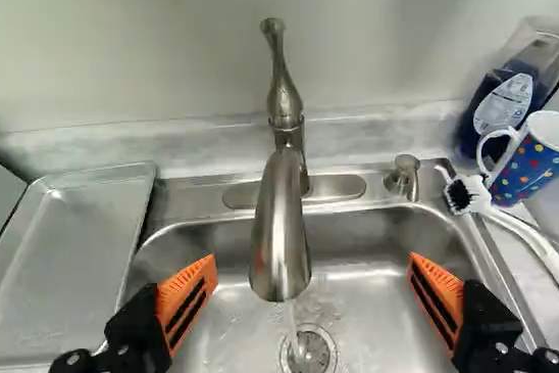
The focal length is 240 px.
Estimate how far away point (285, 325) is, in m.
0.514
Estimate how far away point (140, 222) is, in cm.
39.1
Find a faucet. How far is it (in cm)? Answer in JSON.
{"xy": [281, 270], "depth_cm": 18.2}
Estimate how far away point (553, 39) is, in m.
0.296
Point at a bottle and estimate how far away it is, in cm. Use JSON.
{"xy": [514, 90], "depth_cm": 34.2}
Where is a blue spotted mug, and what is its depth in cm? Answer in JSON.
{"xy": [552, 141], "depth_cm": 32.2}
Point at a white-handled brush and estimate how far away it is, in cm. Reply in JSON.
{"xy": [466, 193], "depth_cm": 38.7}
